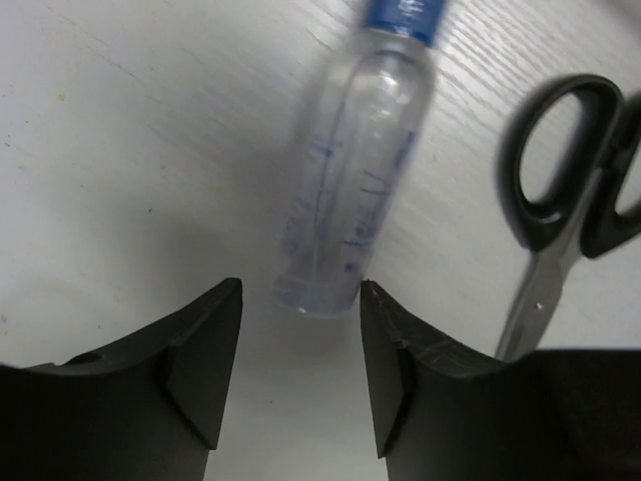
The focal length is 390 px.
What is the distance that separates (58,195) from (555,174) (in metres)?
0.191

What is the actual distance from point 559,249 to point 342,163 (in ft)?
0.300

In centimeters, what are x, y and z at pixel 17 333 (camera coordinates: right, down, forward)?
(-13.9, 4.2, 18.3)

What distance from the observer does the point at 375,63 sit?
12.8 centimetres

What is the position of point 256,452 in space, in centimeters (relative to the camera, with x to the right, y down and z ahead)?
(-3.0, 11.1, 20.8)

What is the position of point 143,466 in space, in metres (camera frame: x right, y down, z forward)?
(-0.032, 0.041, 0.072)

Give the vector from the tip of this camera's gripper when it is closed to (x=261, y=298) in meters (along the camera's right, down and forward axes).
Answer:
(-0.017, 0.006, 0.020)

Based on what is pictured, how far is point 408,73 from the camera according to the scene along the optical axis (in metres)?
0.128

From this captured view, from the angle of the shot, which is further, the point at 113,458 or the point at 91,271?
the point at 91,271

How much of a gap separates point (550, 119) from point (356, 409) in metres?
0.150

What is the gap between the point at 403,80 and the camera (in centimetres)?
12.9

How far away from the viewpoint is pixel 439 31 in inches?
4.99

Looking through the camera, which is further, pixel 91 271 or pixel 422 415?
pixel 91 271

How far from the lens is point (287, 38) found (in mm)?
130

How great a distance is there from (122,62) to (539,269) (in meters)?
0.174

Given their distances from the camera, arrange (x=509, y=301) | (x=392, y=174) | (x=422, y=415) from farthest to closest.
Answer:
(x=509, y=301)
(x=392, y=174)
(x=422, y=415)

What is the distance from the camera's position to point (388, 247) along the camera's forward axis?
0.158 meters

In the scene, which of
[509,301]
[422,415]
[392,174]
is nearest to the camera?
[422,415]

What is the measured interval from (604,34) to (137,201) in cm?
17.4

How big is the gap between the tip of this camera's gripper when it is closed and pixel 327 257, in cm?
1.6

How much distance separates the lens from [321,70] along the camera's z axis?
0.133 meters

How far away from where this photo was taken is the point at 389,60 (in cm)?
12.7

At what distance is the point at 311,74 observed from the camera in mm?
134

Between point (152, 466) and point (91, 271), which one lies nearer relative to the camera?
point (152, 466)

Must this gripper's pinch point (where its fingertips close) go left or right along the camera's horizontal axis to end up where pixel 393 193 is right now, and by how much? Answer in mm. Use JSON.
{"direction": "right", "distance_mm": 35}

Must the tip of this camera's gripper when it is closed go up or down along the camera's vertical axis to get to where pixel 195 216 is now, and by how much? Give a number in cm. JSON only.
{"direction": "up", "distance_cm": 2.8}

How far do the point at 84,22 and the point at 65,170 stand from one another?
0.177 ft
